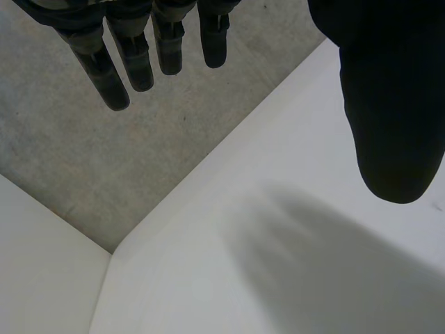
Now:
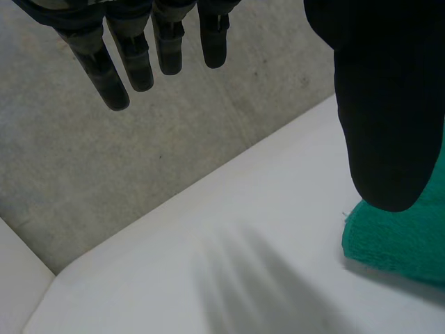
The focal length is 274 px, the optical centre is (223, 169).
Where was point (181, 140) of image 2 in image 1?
[202, 96]
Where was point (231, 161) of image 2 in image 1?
[257, 107]
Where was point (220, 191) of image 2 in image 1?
[255, 137]
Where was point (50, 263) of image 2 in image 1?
[104, 244]
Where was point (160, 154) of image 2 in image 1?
[183, 115]
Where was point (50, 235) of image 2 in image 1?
[96, 217]
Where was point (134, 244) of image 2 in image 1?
[180, 207]
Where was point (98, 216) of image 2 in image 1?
[137, 190]
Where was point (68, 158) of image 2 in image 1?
[94, 138]
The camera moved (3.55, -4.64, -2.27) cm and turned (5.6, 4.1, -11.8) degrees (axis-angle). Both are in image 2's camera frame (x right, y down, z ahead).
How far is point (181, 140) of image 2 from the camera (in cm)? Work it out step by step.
Match in image 1: (202, 96)
Lens distortion: small
With the camera's turn undone = (202, 96) rotated by (-5.6, -4.1, 11.8) degrees = (195, 119)
Shift in y = 119 - 140 = -21 px
Pixels from centre = 119 - 169 = -50 px
Depth = (focal length × move down - pixels from centre × move ahead) / shift = (274 × (-4.64) - (-50) × (-2.27)) / (-21) = (-1271.36 - 113.5) / (-21) = -1384.86 / (-21) = 65.9 cm
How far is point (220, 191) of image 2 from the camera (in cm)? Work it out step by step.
Match in image 1: (255, 137)
Lens distortion: small
With the camera's turn undone = (255, 137) rotated by (-5.6, -4.1, 11.8) degrees = (238, 169)
Shift in y = 169 - 191 = -22 px
Pixels from centre = 169 - 169 = 0 px
Depth = (focal length × move down - pixels from centre × move ahead) / shift = (274 × (-4.64) - 0 × (-2.27)) / (-22) = (-1271.36 - 0) / (-22) = -1271.36 / (-22) = 57.8 cm
